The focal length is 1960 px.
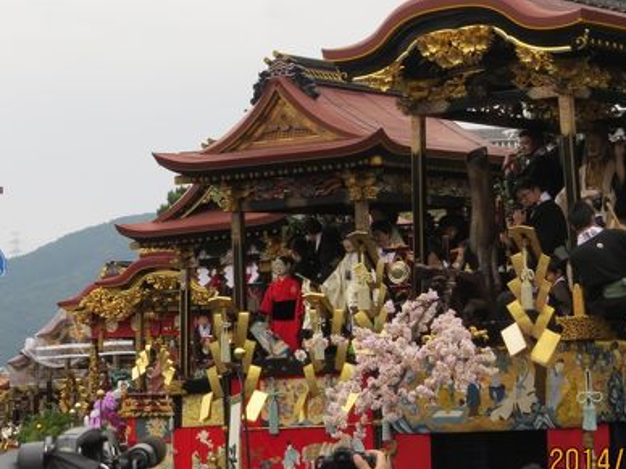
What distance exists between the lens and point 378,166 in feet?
81.1

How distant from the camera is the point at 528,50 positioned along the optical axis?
19.7 meters

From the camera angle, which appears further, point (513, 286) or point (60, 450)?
point (513, 286)

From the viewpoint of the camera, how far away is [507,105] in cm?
2289

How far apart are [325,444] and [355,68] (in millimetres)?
4214

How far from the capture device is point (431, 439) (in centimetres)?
2021

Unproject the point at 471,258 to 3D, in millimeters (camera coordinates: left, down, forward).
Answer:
(-1773, 270, 21804)

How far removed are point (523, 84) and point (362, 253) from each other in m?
2.88

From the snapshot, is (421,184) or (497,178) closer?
(421,184)

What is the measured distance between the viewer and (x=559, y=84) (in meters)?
19.9

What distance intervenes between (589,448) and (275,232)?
12.1 m

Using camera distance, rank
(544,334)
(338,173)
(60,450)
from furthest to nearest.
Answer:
(338,173), (544,334), (60,450)

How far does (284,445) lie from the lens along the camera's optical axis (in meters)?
22.3

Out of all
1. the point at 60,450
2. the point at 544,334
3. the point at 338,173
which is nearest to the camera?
the point at 60,450

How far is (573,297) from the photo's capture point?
63.4 ft

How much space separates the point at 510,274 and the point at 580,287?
8.84 ft

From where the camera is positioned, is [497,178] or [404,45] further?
[497,178]

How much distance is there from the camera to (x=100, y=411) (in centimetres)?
3319

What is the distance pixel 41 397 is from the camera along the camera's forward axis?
6147 centimetres

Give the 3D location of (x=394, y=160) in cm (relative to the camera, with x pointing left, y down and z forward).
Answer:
(-103, -94, 2472)

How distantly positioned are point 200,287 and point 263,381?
9.11m

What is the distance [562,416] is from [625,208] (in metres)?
3.21

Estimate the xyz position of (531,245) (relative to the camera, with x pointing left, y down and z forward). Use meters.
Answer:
(-2.21, 0.11, 19.73)
